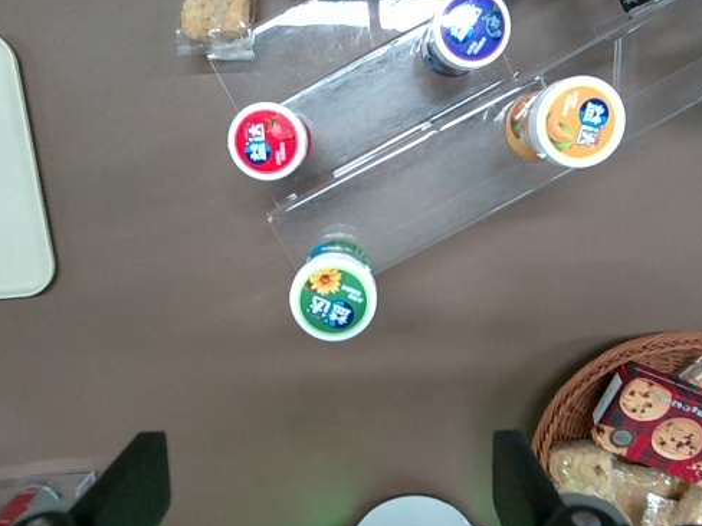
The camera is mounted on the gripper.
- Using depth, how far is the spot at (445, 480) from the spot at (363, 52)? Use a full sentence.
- Going straight from the spot at (445, 480) to the spot at (363, 52) covers 18.5 inches.
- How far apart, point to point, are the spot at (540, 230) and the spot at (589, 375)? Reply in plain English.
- Straight-line distance, the spot at (540, 230) to the spot at (589, 375): 6.0 inches.
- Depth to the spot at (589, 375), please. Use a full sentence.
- From the lens, the spot at (589, 375) is about 21.2 inches away.
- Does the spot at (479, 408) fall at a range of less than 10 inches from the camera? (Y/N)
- N.
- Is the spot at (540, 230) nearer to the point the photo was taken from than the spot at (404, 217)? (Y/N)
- N.
